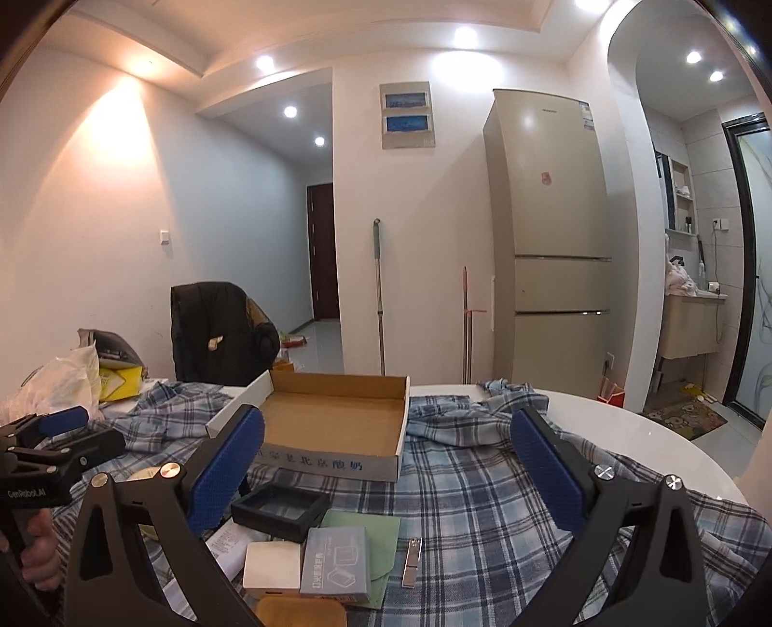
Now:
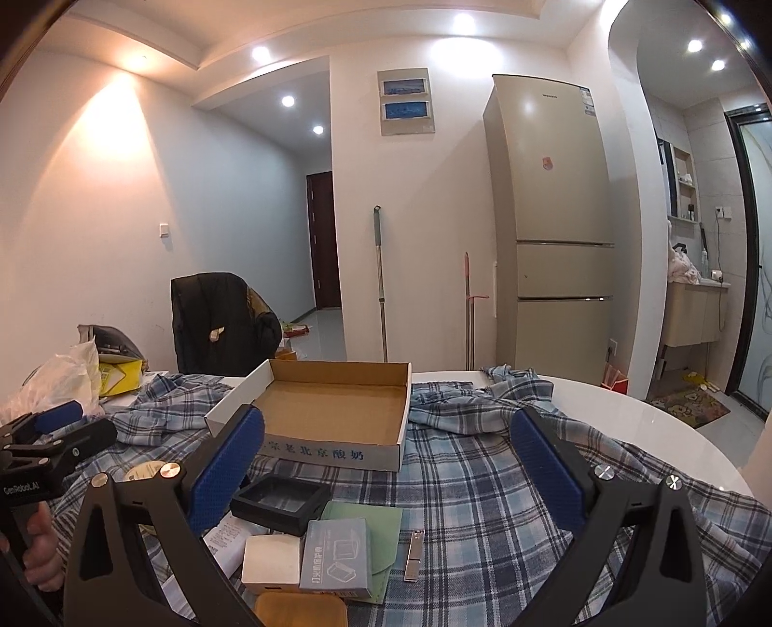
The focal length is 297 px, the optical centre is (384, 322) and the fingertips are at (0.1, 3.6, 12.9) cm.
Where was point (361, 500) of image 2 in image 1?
[360, 509]
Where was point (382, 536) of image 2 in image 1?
[380, 544]
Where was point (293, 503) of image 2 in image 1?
[293, 511]
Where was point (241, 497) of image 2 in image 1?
[242, 504]
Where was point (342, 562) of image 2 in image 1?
[342, 567]
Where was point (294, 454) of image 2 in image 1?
[293, 463]
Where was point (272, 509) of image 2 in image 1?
[273, 516]
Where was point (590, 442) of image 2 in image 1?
[584, 454]
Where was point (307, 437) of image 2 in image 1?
[306, 447]
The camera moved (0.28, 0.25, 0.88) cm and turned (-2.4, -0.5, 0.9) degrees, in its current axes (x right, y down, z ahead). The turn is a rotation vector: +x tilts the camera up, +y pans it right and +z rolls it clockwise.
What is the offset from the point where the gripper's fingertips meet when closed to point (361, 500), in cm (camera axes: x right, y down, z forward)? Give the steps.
In image 1: (360, 509)
Lens distortion: too large to triangulate
Estimated depth ≈ 24.2 cm
Right of the camera ≈ -2.2 cm
Down from the camera ≈ 16.8 cm
From the fingertips = (right, down, depth) − fingertips = (-2.2, 16.8, 24.2) − (0.1, 3.6, 12.9) = (-2.3, 13.2, 11.3) cm
Would the fingertips close on that exact spot? no
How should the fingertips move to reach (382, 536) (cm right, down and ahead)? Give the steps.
In image 1: (380, 544)
Lens distortion: too large to triangulate
Estimated depth ≈ 19.1 cm
Right of the camera ≈ -0.2 cm
Down from the camera ≈ 17.0 cm
From the fingertips = (right, down, depth) − fingertips = (-0.2, 17.0, 19.1) − (0.1, 3.6, 12.9) = (-0.3, 13.4, 6.2) cm
Would the fingertips close on that exact spot? no
